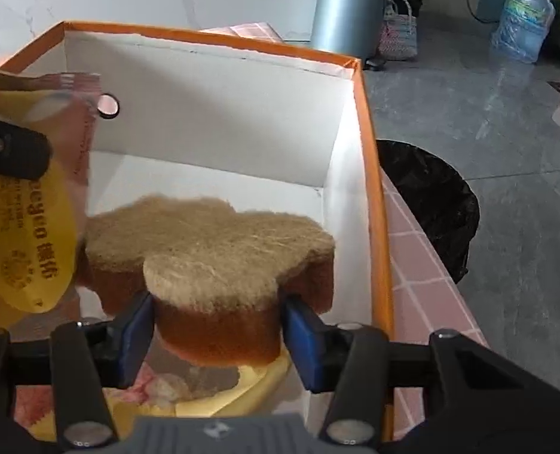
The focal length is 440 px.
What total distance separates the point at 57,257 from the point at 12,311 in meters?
0.03

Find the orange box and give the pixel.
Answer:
(372, 131)

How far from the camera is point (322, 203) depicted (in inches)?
13.21

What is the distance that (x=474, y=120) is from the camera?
1385 millimetres

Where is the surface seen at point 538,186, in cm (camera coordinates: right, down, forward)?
(77.8, -10.7, 117.5)

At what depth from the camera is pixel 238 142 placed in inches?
12.81

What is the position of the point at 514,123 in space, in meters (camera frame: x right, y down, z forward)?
(0.861, -0.355, 1.430)

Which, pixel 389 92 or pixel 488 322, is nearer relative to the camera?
pixel 488 322

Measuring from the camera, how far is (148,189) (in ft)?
1.04

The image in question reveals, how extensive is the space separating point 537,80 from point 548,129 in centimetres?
53.4

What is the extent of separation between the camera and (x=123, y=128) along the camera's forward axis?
32.5 cm

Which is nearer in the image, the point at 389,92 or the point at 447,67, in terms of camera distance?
the point at 389,92

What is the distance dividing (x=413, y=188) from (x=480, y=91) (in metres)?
1.09

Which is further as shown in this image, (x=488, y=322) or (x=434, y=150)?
(x=434, y=150)

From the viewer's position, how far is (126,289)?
14.9 cm

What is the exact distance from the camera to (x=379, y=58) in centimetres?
155.6

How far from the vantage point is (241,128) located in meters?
0.32

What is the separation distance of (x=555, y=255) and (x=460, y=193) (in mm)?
523
